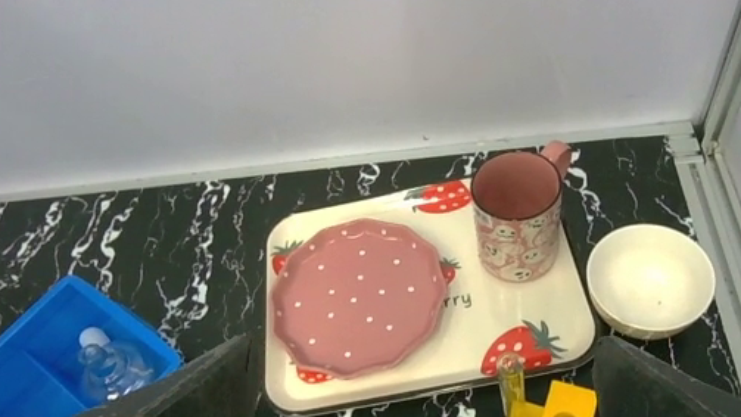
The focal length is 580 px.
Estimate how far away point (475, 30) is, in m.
0.63
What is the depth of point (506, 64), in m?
0.67
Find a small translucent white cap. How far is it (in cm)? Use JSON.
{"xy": [93, 336], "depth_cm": 57.0}
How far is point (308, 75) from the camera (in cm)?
68.1
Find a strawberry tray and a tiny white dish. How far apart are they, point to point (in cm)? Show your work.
Strawberry tray: pixel (541, 319), depth ≈ 60.2 cm
Tiny white dish: pixel (650, 274), depth ≈ 59.1 cm
Offset across the image ≈ 11.9 cm
Depth offset = 60.2 − 59.1 = 1.1 cm
Total distance = √(offset across the image² + depth offset²) = √(11.9² + 1.1²) = 12.0 cm
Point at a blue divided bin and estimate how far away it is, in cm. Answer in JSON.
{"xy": [18, 388], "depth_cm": 61.9}
